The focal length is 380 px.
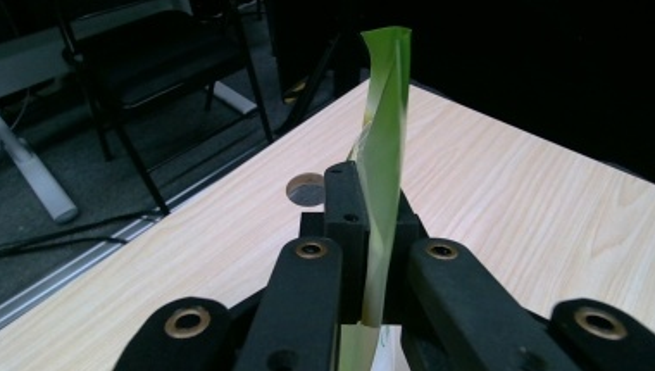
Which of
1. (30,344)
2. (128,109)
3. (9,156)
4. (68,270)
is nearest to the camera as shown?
(30,344)

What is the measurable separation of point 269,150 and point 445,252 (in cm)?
38.6

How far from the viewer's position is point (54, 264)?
1.089 m

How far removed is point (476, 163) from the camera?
0.430 meters

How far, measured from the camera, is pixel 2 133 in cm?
124.4

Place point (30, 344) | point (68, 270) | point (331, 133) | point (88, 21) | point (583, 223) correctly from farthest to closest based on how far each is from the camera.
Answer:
point (88, 21), point (68, 270), point (331, 133), point (583, 223), point (30, 344)

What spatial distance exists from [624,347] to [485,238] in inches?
12.72

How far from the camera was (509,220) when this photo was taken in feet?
1.218

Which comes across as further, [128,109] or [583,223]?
[128,109]

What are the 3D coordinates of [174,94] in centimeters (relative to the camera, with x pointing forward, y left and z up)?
(99.7, 40.4, 24.2)

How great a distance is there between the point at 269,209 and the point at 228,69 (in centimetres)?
82.3

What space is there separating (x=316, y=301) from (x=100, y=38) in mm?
1290

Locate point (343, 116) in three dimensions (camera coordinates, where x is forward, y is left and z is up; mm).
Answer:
(493, -22, 90)

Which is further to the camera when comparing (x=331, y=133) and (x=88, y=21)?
(x=88, y=21)

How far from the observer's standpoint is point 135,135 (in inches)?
58.21

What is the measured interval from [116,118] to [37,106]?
1008mm

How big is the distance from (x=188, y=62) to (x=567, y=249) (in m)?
0.985

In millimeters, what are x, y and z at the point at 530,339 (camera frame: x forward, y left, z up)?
(53, -29, -22)

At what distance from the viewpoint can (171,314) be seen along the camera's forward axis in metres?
0.061

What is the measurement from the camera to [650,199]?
389 millimetres

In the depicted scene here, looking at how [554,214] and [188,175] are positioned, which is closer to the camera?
[554,214]

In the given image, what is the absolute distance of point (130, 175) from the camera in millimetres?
1331

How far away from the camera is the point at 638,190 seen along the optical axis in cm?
39.8
